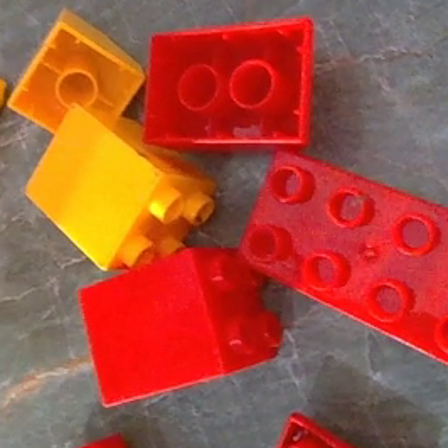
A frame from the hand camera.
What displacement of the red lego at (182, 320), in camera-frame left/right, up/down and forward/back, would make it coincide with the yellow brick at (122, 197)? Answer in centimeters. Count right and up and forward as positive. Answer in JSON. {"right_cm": -1.6, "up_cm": 2.9, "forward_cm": 1.4}
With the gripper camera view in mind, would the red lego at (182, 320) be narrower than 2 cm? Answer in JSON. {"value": false}
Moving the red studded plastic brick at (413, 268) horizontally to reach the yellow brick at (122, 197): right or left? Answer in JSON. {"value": "left"}
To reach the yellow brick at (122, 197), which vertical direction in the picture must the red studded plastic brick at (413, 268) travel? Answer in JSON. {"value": "up"}
